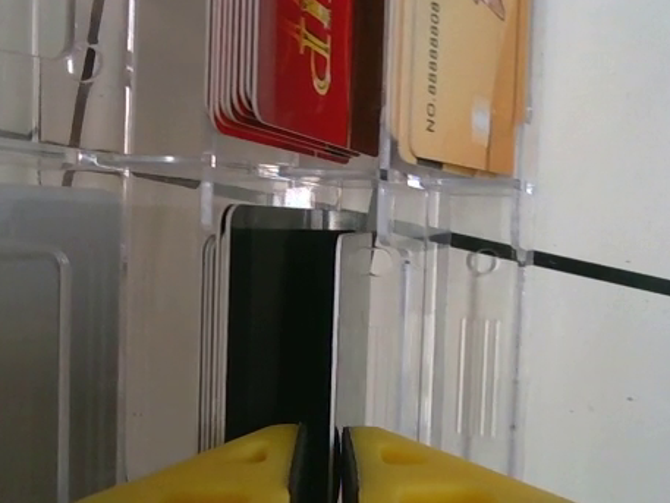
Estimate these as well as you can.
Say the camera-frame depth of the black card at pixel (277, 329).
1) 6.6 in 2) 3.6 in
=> 2) 3.6 in
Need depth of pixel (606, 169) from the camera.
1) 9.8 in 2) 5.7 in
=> 2) 5.7 in
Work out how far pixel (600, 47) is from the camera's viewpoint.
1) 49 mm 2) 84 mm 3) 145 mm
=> 3) 145 mm
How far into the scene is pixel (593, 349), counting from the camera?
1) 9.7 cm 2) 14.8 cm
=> 2) 14.8 cm
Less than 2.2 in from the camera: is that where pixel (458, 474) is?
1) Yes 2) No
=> 2) No
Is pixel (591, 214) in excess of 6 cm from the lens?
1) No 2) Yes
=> 2) Yes
